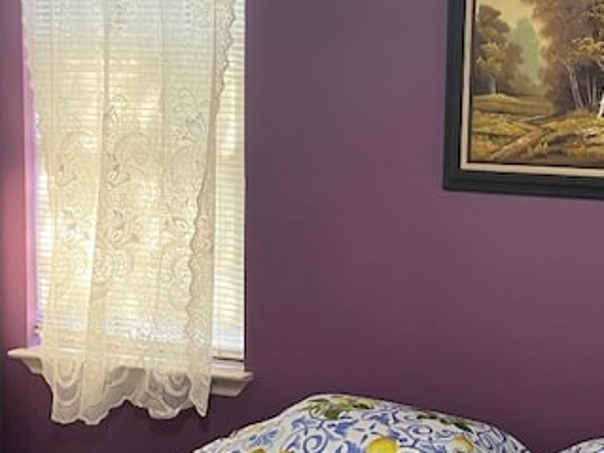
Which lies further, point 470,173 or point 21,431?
point 21,431

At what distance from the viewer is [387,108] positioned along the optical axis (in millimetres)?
3035

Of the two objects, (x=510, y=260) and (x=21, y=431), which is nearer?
(x=510, y=260)

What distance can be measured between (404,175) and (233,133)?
1.65ft

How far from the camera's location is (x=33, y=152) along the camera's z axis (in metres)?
3.47

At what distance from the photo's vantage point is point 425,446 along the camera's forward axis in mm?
2654

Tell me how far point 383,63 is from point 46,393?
1.39m

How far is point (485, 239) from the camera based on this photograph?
9.70 ft

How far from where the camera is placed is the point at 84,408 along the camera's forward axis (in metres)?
3.32

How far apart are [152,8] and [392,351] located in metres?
1.09

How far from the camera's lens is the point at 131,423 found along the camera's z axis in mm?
3446

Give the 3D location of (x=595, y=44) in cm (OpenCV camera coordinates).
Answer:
(67, -42, 277)

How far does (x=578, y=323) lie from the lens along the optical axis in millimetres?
2867

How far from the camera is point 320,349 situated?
10.4 ft

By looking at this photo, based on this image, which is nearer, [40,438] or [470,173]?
[470,173]

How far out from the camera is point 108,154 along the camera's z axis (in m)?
3.23

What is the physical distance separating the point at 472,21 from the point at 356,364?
92cm

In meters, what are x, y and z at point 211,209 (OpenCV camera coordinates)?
(-0.23, -0.04, 3.17)

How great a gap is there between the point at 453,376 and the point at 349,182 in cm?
55

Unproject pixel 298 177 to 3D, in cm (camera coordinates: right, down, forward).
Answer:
(-1, -13, 316)

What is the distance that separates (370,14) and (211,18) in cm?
41
